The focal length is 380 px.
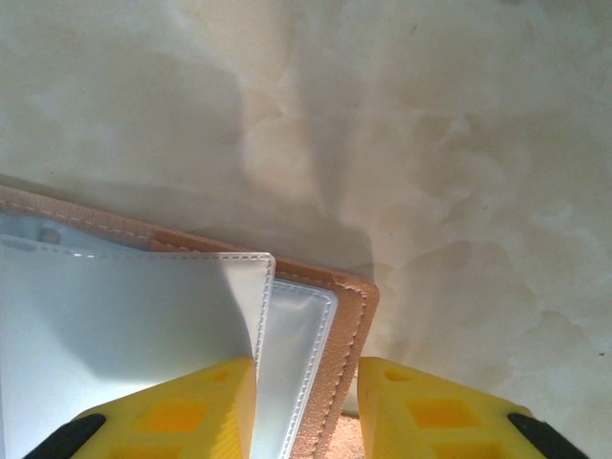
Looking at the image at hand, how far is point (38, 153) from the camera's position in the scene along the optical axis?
8.1 centimetres

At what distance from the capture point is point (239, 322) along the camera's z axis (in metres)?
0.090

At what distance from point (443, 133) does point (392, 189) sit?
1.9 cm

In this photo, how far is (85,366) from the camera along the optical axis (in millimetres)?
83

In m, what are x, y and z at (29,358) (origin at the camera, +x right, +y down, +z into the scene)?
(-0.060, 0.027, 0.080)

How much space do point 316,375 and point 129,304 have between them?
0.050 meters

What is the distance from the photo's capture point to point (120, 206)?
0.283 ft

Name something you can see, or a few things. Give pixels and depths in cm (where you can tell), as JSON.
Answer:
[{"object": "clear inner sleeve", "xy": [123, 306]}, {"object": "card holder", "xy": [334, 373], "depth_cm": 10.0}]

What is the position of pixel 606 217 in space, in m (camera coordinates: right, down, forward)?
(0.087, -0.005, 0.108)

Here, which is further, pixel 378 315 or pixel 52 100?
pixel 378 315

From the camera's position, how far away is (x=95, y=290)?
0.081 metres

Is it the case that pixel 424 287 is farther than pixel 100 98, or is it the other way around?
pixel 424 287

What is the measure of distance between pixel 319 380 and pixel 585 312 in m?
0.085

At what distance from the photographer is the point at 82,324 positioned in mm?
81

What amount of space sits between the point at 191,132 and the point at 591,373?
5.54 inches

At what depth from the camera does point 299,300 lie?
9.3cm

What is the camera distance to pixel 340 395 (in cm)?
10.2
